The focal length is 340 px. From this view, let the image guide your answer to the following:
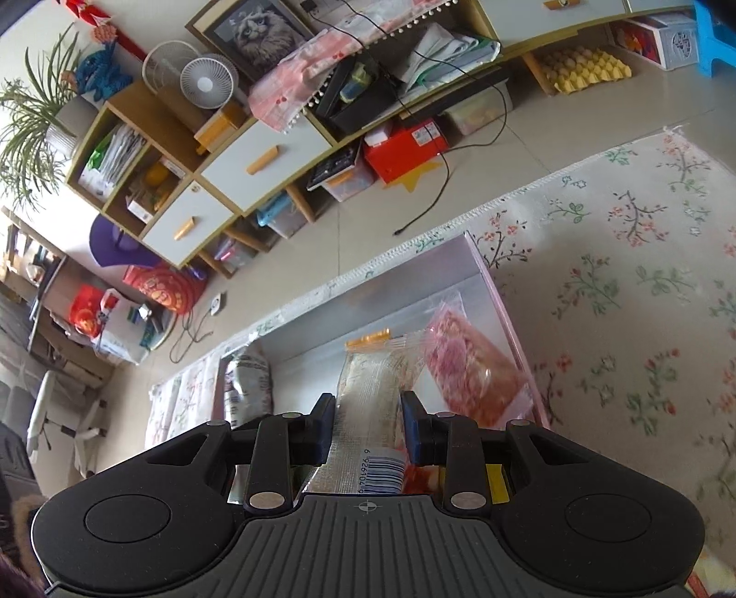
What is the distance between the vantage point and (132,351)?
1.50 meters

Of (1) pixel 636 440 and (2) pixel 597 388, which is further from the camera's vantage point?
(2) pixel 597 388

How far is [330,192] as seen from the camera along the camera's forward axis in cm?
103.3

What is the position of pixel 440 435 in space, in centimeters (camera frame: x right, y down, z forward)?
(2.1, 3.4, 9.3)

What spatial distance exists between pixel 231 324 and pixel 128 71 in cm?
100.9

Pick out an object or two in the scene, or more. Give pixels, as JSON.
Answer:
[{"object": "clear snack bag", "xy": [372, 404]}]

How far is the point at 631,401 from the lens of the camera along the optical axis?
146mm

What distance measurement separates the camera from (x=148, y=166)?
96.3 cm

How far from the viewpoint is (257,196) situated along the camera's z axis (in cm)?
96.7

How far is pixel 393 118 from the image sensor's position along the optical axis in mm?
843

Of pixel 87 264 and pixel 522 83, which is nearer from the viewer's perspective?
pixel 522 83

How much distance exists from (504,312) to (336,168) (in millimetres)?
874

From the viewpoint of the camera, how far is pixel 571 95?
709 mm

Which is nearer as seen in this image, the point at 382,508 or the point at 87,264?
the point at 382,508

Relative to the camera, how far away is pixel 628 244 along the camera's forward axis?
18.4 centimetres

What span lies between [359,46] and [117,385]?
86.35 inches

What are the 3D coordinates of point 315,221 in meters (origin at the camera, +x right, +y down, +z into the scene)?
(-0.178, -0.321, 1.104)

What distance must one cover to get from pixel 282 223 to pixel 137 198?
21.58 inches
